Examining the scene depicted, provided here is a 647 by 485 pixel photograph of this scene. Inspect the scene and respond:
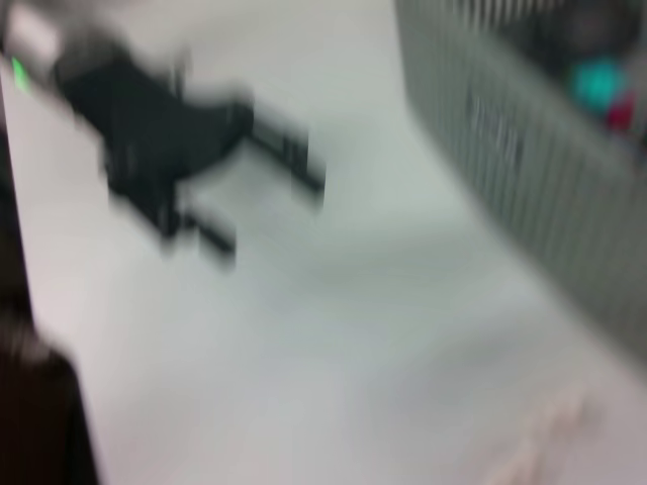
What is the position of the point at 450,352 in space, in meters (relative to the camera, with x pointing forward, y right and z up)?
(0.376, 0.074, -0.066)

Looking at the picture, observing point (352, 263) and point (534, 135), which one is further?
point (352, 263)

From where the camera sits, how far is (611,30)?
1.614 feet

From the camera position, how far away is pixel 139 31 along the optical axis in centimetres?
62.1

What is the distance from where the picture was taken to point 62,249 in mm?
478

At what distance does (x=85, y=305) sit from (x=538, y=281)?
0.313m

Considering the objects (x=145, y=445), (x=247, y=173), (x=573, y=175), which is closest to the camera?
(x=573, y=175)

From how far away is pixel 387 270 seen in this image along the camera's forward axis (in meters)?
0.416

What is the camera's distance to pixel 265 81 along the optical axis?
547mm

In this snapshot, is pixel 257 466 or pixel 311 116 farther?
pixel 311 116

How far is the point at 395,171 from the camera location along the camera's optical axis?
1.521 feet

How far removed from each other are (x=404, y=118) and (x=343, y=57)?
9.9cm

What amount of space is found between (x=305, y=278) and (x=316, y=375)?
7.1 cm

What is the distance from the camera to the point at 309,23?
0.583 metres

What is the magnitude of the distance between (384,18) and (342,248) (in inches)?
10.01

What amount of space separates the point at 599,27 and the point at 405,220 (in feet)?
0.762

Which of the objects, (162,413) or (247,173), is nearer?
(162,413)

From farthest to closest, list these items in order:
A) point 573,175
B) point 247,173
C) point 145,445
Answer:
point 247,173 → point 145,445 → point 573,175

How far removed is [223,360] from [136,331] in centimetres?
7.0

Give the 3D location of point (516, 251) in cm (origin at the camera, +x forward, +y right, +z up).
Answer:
(40.7, 12.4, -0.4)

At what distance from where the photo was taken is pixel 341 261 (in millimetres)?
426

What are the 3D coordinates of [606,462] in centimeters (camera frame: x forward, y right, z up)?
(32.9, 14.7, -11.6)

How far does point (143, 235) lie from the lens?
0.470m
